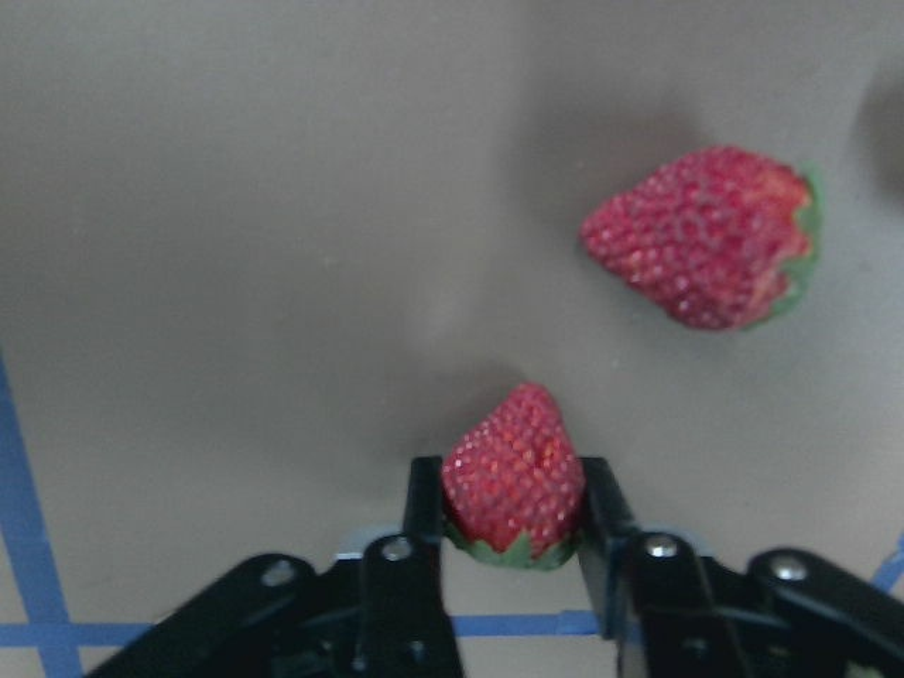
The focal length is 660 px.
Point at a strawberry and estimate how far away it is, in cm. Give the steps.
Position in the image: (714, 236)
Edge pixels: (647, 178), (801, 291)
Size in the image = √((801 - 647)² + (291 - 178)²) = 191 px
Actual size ≈ 3.2 cm
Distance = focal length · actual size / size in the image = 660 · 3.2 / 191 = 11.1 cm
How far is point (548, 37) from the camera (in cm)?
10.9
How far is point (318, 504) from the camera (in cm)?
15.7
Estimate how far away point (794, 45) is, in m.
0.114
